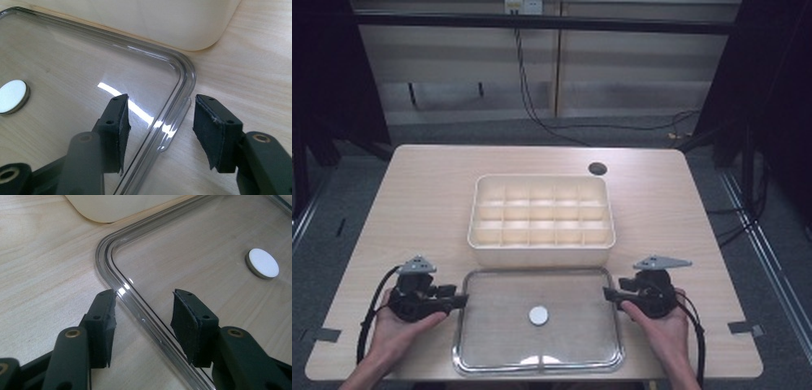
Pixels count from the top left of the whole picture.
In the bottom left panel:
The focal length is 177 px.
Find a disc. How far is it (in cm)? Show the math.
Position in the image: (262, 263)
Edges: (249, 251), (275, 277)
Span in pixels = √((275 − 249)² + (277 − 251)²) = 37 px
Physical span ≈ 3.6 cm
Depth = focal length × physical span ÷ span in pixels = 177 × 3.6 ÷ 37 = 17.2 cm
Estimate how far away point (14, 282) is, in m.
0.114
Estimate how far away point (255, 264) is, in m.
0.178
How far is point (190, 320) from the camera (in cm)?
7.7
